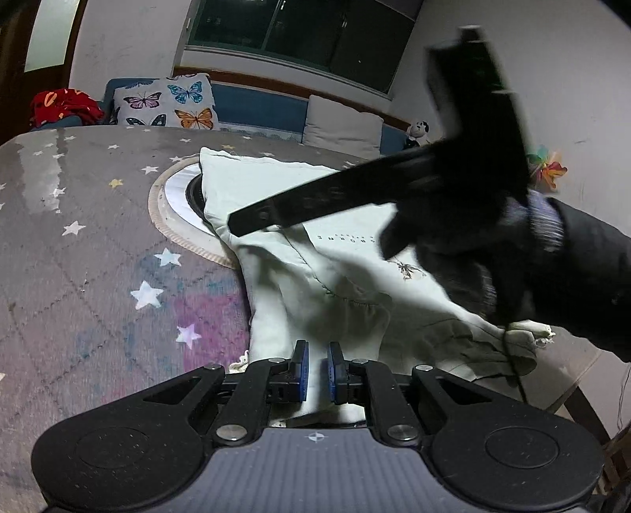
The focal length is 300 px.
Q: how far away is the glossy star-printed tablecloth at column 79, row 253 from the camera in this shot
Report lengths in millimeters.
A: Close to 172 millimeters.
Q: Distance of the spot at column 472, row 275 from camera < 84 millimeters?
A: nope
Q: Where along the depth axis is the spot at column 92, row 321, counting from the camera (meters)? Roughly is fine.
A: Estimated at 0.14 meters.
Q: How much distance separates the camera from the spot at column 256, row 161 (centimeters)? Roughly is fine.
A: Somewhere near 45 centimeters.
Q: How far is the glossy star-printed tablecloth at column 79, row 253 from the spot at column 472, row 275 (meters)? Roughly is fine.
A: Straight line: 0.28 meters.
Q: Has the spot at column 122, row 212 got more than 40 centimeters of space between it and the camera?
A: nope
